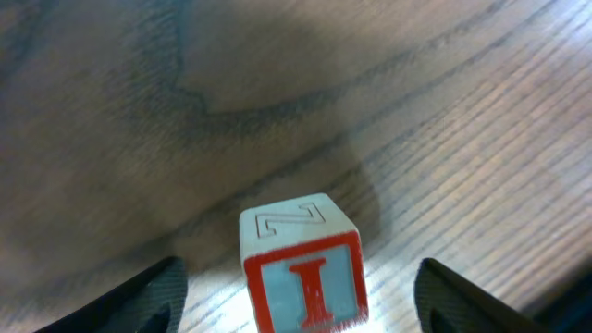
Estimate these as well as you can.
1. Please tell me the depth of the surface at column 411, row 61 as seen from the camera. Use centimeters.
approximately 9.9 centimeters
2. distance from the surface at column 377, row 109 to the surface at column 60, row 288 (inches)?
approximately 4.5 inches
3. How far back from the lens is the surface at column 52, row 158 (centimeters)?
approximately 8.4 centimeters
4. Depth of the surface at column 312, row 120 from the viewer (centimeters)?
approximately 9.7 centimeters
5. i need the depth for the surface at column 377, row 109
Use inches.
approximately 3.9 inches
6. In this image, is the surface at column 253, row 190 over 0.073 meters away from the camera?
yes
